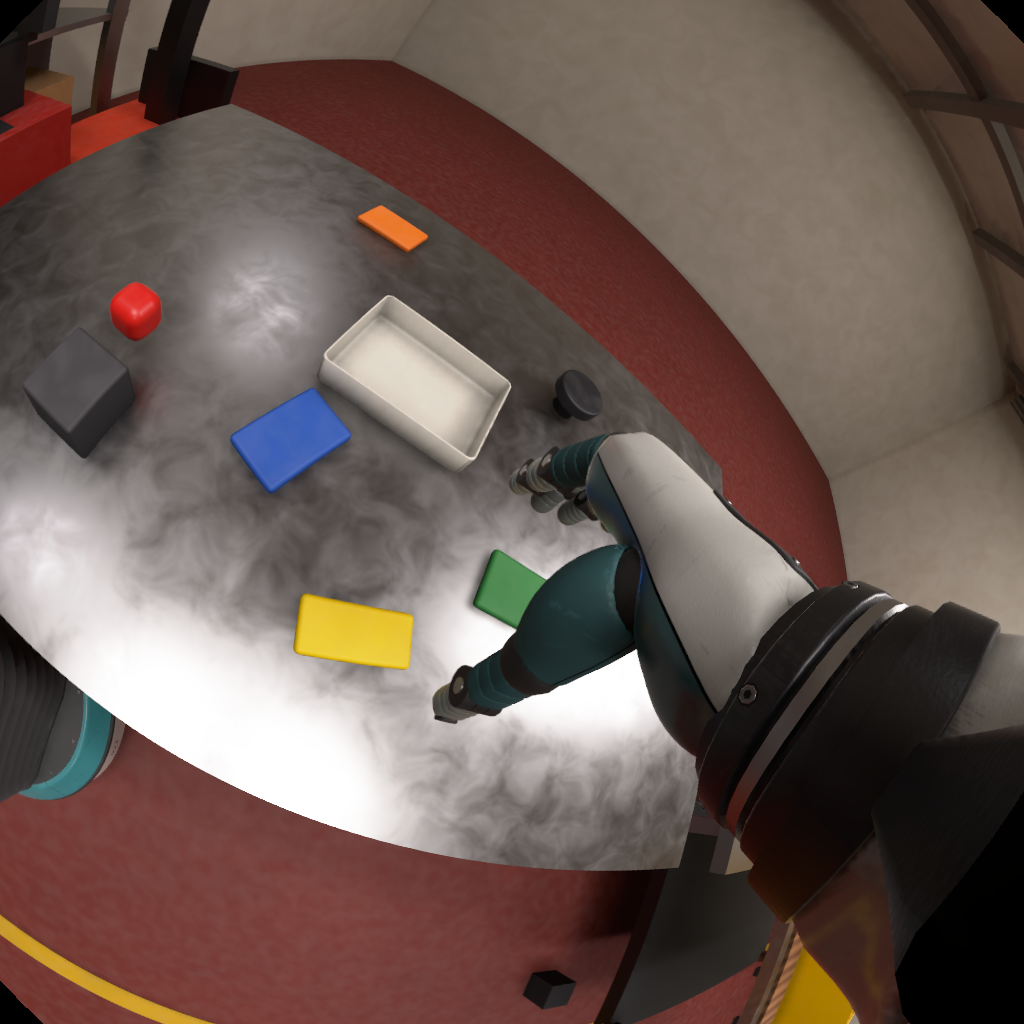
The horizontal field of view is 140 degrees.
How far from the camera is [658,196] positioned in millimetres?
3997

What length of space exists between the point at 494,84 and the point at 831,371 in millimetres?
6257

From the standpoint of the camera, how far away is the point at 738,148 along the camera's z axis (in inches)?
121.75

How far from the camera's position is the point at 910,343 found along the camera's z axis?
3.87 m

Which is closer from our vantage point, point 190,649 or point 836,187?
point 190,649

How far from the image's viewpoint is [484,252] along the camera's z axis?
747 millimetres

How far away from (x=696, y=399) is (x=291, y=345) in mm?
3361

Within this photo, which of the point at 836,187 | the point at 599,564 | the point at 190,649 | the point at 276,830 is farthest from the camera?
the point at 836,187

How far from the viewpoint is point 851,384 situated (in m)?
4.89

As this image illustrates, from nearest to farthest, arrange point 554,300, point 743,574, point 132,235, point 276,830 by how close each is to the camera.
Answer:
1. point 743,574
2. point 132,235
3. point 276,830
4. point 554,300

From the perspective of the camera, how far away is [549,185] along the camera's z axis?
10.974 feet

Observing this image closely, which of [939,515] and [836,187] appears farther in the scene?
[939,515]

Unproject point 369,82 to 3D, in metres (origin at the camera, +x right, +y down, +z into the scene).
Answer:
(-1.430, -4.310, 2.417)

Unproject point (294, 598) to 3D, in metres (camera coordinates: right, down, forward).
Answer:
(-0.211, 0.084, 0.363)

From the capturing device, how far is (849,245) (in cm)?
337.8

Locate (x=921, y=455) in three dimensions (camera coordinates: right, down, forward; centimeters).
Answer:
(714.8, -98.6, 475.6)

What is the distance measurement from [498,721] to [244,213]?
822mm

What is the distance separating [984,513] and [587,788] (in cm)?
755.7

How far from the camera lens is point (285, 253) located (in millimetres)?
473

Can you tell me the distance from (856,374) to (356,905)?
7.77 metres

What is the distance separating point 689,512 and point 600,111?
5.83 meters

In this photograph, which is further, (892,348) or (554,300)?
(892,348)

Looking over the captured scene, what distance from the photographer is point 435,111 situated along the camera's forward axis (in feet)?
9.17
